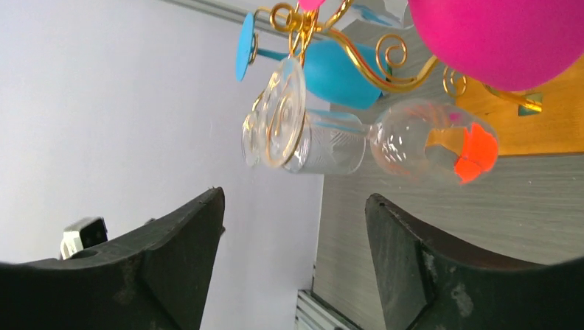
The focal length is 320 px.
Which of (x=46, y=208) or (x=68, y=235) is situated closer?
(x=68, y=235)

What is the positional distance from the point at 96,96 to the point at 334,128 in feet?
2.10

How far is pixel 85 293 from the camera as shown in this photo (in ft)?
0.18

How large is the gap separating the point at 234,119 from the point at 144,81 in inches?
9.11

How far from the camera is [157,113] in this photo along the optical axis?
774 mm

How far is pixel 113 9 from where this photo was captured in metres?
0.74

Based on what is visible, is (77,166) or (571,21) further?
(77,166)

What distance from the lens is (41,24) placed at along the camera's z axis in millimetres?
684

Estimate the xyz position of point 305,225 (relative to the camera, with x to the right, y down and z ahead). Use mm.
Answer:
(40, 171, 912)

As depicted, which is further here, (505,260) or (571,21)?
(571,21)

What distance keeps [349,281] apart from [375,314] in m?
0.10

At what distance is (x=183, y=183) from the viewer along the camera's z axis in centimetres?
79.5

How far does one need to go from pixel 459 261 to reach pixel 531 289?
0.02 m

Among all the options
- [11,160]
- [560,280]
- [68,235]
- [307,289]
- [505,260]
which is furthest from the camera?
[307,289]

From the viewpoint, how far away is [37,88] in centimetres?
67.9

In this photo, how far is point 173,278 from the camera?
95 mm

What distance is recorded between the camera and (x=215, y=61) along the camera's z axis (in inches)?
32.81

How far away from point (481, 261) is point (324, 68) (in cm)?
33.1

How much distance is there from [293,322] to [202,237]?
0.89 meters

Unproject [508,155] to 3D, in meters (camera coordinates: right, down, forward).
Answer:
(0.268, -0.012, 0.385)

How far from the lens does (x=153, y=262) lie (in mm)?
82

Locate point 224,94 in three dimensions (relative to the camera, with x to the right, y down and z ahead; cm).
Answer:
(-17.7, -18.5, 84.1)

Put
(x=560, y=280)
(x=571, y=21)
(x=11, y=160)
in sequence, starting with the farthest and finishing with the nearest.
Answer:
(x=11, y=160), (x=571, y=21), (x=560, y=280)
